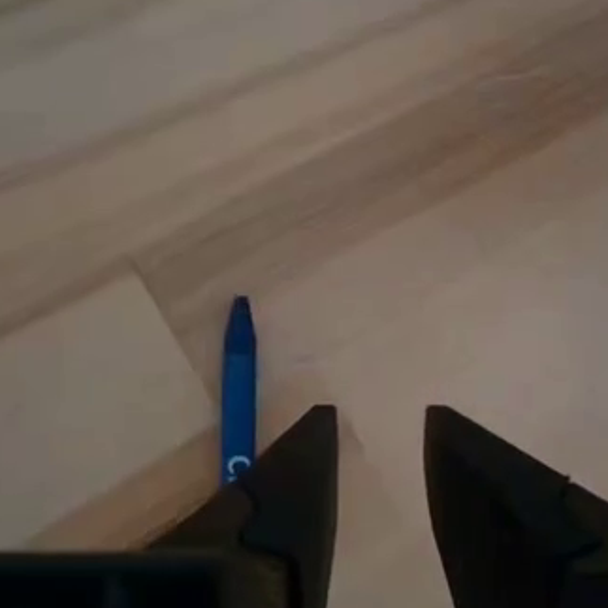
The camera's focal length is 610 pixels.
Where's the blue crayon relative to the claw, left or right? Format: JSON

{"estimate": "left"}

Does the TCP fall short of the blue crayon after 0.03 metres along its heading? Format: JSON

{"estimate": true}

